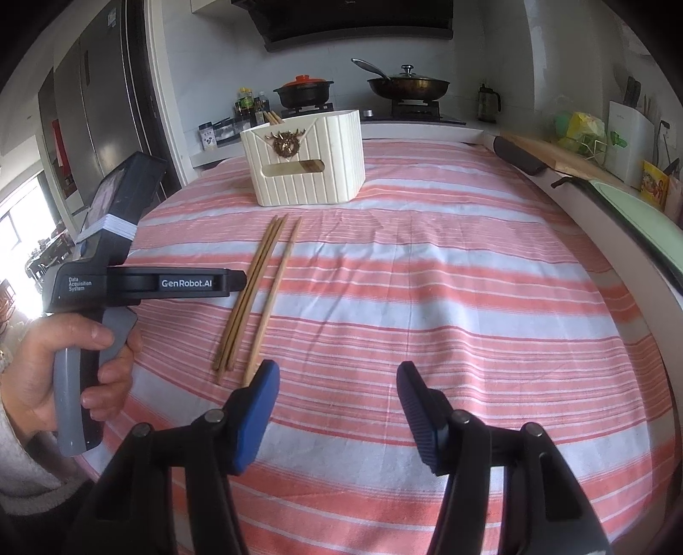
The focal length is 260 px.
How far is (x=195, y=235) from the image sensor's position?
1.118 feet

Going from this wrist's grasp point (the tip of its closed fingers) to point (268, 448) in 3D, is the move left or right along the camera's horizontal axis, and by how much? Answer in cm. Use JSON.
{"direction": "left", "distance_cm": 3.9}

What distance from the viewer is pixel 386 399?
14.0 cm

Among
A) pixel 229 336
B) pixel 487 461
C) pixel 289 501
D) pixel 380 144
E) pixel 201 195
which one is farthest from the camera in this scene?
pixel 380 144

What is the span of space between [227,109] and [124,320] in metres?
1.256

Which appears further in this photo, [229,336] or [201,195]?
[201,195]

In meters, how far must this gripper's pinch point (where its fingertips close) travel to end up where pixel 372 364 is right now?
0.038

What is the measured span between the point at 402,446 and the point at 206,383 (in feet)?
0.436

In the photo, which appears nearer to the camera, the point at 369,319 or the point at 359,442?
the point at 359,442

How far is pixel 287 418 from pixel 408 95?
0.991 metres

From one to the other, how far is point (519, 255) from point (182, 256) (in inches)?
15.74

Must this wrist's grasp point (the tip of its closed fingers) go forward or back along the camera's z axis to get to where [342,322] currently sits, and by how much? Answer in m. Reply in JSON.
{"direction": "forward", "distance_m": 0.060}

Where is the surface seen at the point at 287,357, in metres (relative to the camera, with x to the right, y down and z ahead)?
(-0.033, 0.042, 0.170)

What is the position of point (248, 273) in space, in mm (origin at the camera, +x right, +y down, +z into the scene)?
(-86, -21, 245)

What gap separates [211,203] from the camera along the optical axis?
433 mm

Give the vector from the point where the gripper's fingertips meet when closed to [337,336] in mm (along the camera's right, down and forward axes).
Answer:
(-1, -8, 52)

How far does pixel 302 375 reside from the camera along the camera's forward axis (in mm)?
160

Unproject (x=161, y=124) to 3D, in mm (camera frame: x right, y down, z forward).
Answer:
(-624, -607, 622)

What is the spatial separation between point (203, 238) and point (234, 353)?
22.3 cm

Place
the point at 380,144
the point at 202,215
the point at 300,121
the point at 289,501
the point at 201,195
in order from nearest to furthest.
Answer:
the point at 289,501 → the point at 300,121 → the point at 202,215 → the point at 201,195 → the point at 380,144

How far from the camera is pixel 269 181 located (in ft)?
1.120

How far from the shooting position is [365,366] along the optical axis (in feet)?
0.525

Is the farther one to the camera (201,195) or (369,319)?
(201,195)

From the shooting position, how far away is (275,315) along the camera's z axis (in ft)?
0.667

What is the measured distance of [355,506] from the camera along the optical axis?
9.5 centimetres

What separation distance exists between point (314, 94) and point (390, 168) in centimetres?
68.0

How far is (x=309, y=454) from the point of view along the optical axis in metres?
0.120
